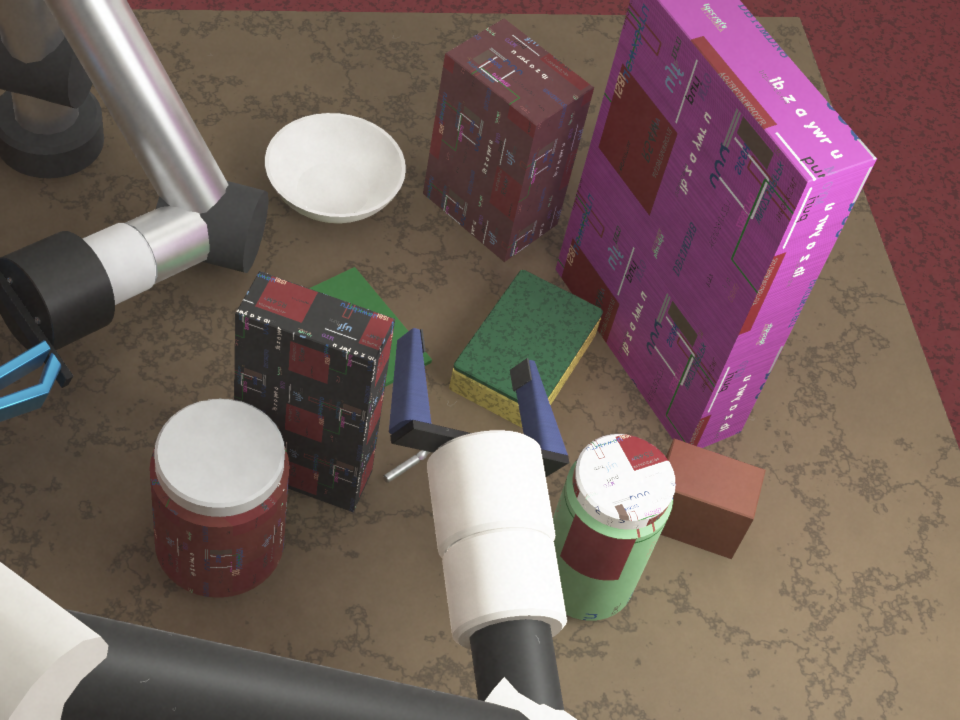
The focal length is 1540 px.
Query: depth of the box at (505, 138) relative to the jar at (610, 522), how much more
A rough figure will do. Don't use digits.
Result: nineteen centimetres
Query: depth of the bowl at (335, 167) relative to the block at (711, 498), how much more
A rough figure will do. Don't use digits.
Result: twenty-one centimetres
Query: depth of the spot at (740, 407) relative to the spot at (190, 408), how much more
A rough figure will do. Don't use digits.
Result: sixteen centimetres
